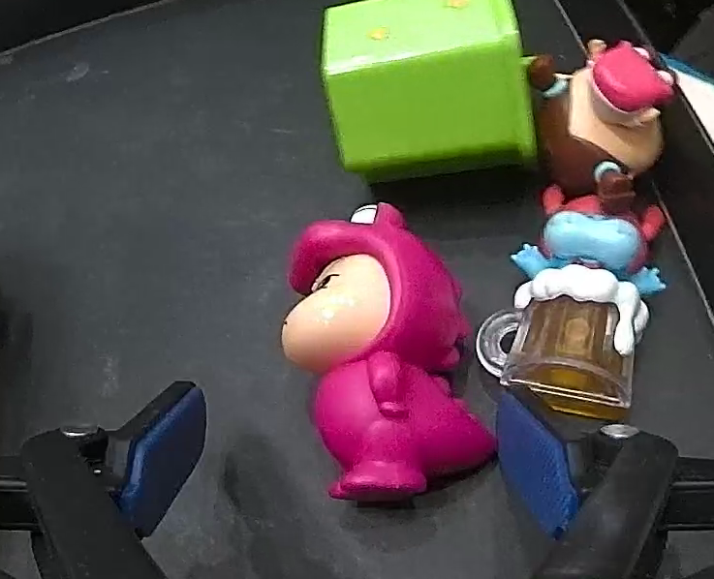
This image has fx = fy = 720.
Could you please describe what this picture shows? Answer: A gripper with blue pads is open around a magenta toy figure in a hooded costume, with a green box-like object, a toy mug of beer and other colourful figures nearby.
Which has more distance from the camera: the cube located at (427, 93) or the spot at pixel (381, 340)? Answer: The cube located at (427, 93)
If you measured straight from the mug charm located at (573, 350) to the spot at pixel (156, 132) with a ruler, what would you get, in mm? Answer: 160 mm
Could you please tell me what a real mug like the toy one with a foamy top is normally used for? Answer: Drinking beer.
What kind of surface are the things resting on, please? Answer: They are resting on a dark, mostly plain surface.
